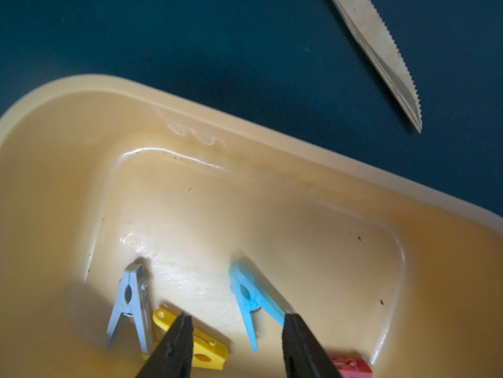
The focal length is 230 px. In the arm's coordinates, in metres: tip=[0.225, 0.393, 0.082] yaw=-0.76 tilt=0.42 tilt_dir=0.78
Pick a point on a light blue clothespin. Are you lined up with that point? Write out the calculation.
Light blue clothespin: pixel (251, 296)
Going straight down, the gripper lands at: (234, 276)
Gap right in the image ≈ 0.012 m
Gap up in the image ≈ -0.012 m
Image right, in the arm's axes = (cos(yaw), sin(yaw)) = (cos(-0.76), sin(-0.76)) = (0.725, -0.689)
Image up, in the arm's axes = (-sin(yaw), cos(yaw)) = (0.689, 0.725)
Move = gap right × image right + gap up × image up = 0.012 × (0.725, -0.689) + (-0.012) × (0.689, 0.725) = (0.000, -0.017) m
Goal = tip + move = (0.225, 0.393) + (0.000, -0.017) = (0.225, 0.376) m
Length of the move = √(0.000² + (-0.017)²) = 0.017 m
Lined up (within 0.02 m)? 0.017 < 0.02, so yes
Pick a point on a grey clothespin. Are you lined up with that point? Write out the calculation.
Grey clothespin: pixel (131, 305)
Going straight down, the gripper lands at: (234, 276)
Gap right in the image ≈ -0.068 m
Gap up in the image ≈ -0.015 m
Image right, in the arm's axes = (cos(yaw), sin(yaw)) = (cos(-0.76), sin(-0.76)) = (0.725, -0.689)
Image up, in the arm's axes = (-sin(yaw), cos(yaw)) = (0.689, 0.725)
Move = gap right × image right + gap up × image up = -0.068 × (0.725, -0.689) + (-0.015) × (0.689, 0.725) = (-0.060, 0.036) m
Goal = tip + move = (0.225, 0.393) + (-0.060, 0.036) = (0.165, 0.429) m
Length of the move = √((-0.060)² + 0.036²) = 0.070 m
Lined up (within 0.02 m)? 0.070 ≥ 0.02, so no
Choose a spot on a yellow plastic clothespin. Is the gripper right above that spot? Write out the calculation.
Yellow plastic clothespin: pixel (210, 352)
Going straight down, the gripper lands at: (234, 276)
Gap right in the image ≈ -0.015 m
Gap up in the image ≈ -0.046 m
Image right, in the arm's axes = (cos(yaw), sin(yaw)) = (cos(-0.76), sin(-0.76)) = (0.725, -0.689)
Image up, in the arm's axes = (-sin(yaw), cos(yaw)) = (0.689, 0.725)
Move = gap right × image right + gap up × image up = -0.015 × (0.725, -0.689) + (-0.046) × (0.689, 0.725) = (-0.043, -0.023) m
Goal = tip + move = (0.225, 0.393) + (-0.043, -0.023) = (0.182, 0.370) m
Length of the move = √((-0.043)² + (-0.023)²) = 0.049 m
Lined up (within 0.02 m)? 0.049 ≥ 0.02, so no
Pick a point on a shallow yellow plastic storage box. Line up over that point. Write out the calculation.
Shallow yellow plastic storage box: pixel (117, 174)
Going straight down, the gripper lands at: (234, 276)
Gap right in the image ≈ -0.081 m
Gap up in the image ≈ 0.065 m
Image right, in the arm's axes = (cos(yaw), sin(yaw)) = (cos(-0.76), sin(-0.76)) = (0.725, -0.689)
Image up, in the arm's axes = (-sin(yaw), cos(yaw)) = (0.689, 0.725)
Move = gap right × image right + gap up × image up = -0.081 × (0.725, -0.689) + 0.065 × (0.689, 0.725) = (-0.014, 0.103) m
Goal = tip + move = (0.225, 0.393) + (-0.014, 0.103) = (0.211, 0.496) m
Length of the move = √((-0.014)² + 0.103²) = 0.104 m
Lined up to begin with (within 0.02 m)? 0.104 ≥ 0.02, so no
